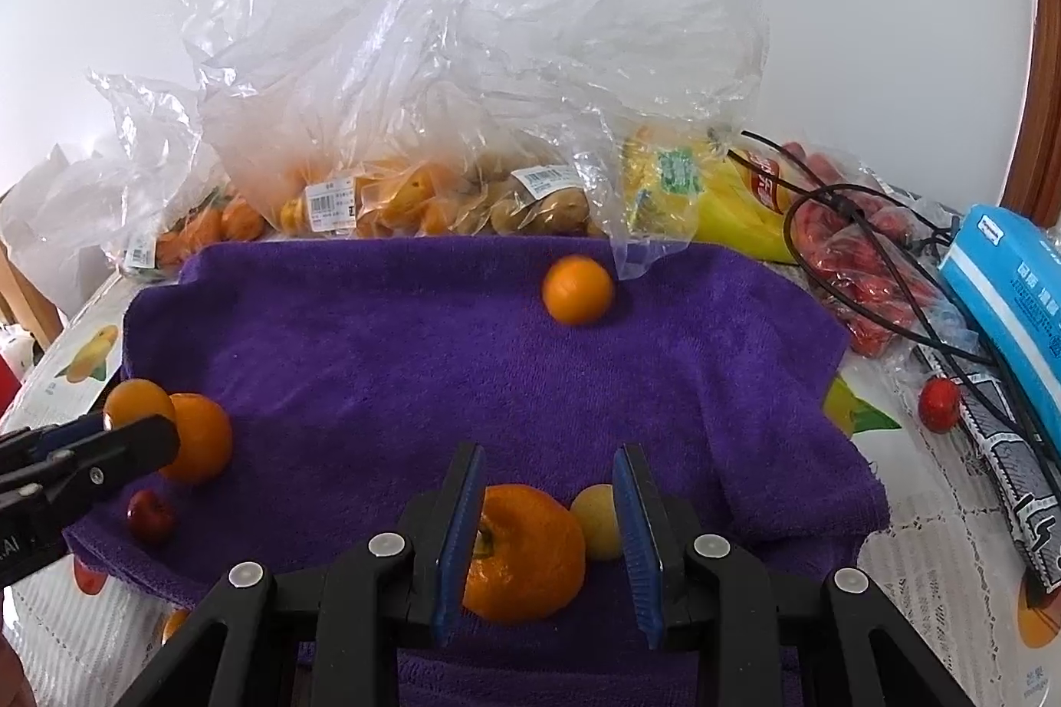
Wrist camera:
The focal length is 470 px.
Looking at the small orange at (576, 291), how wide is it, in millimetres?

The small orange at (576, 291): about 36 millimetres.

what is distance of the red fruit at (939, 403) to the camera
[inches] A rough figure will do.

Looks like 7 inches.

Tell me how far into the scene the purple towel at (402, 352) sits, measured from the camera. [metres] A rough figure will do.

Looks like 0.23 metres.

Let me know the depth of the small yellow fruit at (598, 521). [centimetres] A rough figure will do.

Roughly 14 centimetres.

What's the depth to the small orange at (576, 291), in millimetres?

227 millimetres from the camera.

